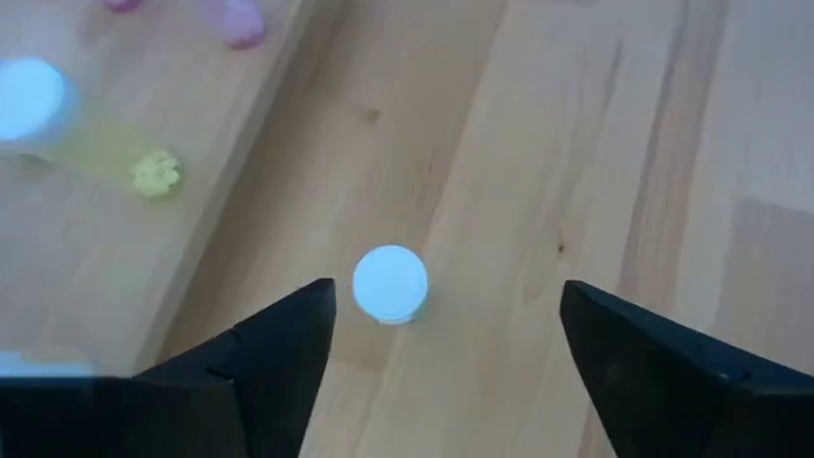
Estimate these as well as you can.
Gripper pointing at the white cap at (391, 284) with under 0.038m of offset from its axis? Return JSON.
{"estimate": true}
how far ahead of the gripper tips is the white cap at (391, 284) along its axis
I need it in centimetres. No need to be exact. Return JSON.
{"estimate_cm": 3}
